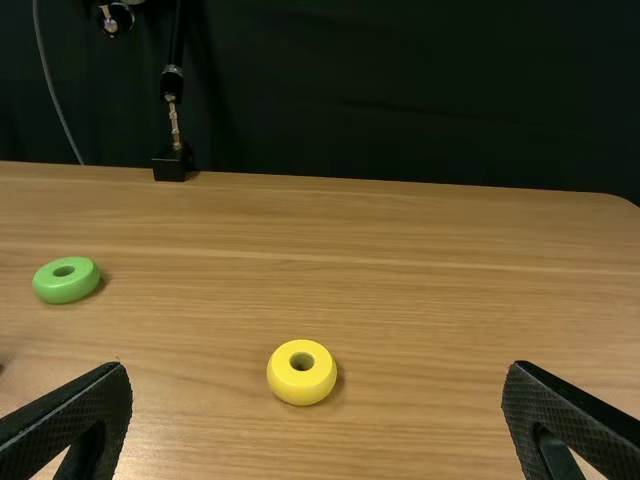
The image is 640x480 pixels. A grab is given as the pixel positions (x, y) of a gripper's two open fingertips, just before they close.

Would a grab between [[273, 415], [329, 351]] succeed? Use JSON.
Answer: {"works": true}

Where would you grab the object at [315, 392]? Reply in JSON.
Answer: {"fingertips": [[252, 377], [351, 381]]}

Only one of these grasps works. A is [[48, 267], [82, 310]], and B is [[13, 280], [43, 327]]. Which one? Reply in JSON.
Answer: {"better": "A", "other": "slips"}

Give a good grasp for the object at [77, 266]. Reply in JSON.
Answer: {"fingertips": [[22, 299], [112, 272]]}

